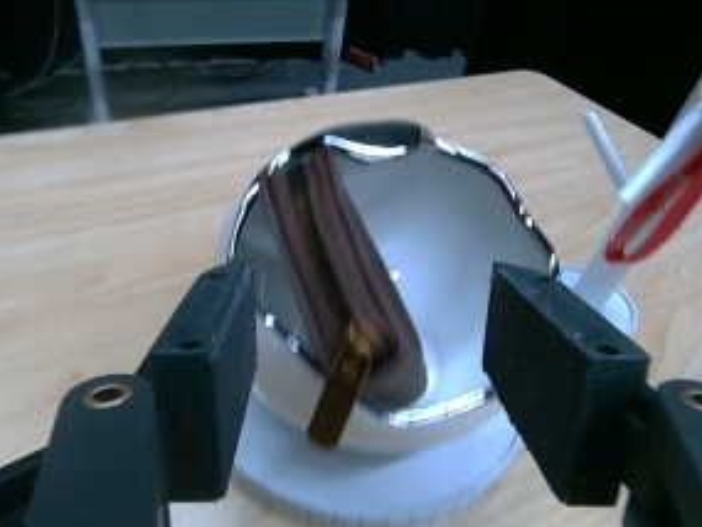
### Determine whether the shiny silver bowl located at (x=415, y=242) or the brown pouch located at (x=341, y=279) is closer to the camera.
It looks like the brown pouch is nearer.

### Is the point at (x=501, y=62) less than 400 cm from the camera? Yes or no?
yes

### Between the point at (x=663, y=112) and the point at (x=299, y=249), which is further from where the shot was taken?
That would be the point at (x=663, y=112).

